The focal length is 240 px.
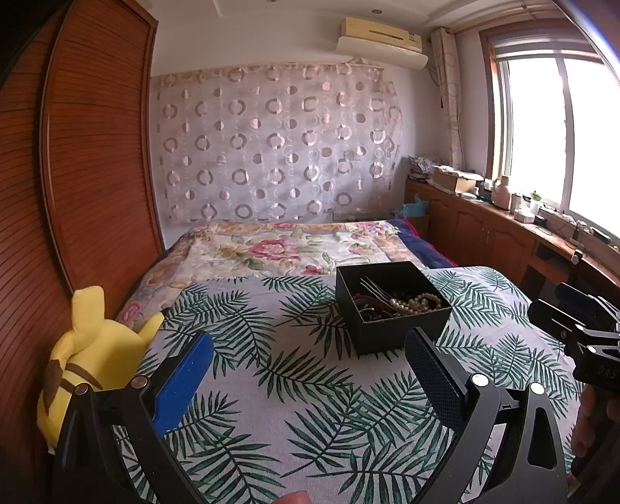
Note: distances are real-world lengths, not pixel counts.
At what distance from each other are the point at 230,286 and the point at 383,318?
0.267 metres

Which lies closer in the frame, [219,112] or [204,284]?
[204,284]

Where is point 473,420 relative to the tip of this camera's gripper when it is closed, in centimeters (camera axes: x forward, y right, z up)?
(-8.6, 4.6, -0.9)

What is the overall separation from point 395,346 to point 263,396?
0.170 m

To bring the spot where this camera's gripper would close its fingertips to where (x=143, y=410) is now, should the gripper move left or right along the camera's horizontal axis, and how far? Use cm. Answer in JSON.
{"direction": "left", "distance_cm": 5.0}

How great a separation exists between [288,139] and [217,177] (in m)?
0.705

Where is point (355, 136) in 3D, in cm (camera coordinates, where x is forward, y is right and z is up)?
(190.9, 41.2, 114.7)

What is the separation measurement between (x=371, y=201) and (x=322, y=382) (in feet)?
7.090

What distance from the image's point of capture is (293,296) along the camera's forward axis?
38.8 centimetres

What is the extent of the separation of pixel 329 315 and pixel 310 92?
205.7 cm

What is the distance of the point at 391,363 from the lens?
0.259 m

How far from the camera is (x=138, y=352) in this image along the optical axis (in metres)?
0.437

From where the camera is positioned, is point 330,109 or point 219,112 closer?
point 219,112

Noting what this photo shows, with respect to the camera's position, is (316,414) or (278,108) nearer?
(316,414)

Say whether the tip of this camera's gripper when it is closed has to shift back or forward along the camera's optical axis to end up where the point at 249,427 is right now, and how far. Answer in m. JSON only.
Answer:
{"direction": "forward", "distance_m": 0.057}

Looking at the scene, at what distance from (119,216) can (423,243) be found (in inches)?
61.89

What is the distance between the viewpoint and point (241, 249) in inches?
47.78

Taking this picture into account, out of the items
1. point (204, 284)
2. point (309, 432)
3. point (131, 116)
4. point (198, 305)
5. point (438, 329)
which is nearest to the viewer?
point (309, 432)

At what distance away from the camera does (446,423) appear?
60 millimetres

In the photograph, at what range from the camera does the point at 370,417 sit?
0.198 m

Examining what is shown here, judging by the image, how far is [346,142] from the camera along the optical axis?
6.337 ft

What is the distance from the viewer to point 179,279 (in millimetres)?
846

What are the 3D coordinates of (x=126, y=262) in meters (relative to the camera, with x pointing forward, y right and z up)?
(0.825, -0.811, 0.005)

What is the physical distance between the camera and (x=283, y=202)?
212.2 cm

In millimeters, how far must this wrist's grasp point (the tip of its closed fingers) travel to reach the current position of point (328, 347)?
175

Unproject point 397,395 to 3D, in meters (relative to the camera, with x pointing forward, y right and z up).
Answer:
(0.218, 0.095, -0.142)

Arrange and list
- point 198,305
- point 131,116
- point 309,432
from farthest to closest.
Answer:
point 131,116, point 198,305, point 309,432
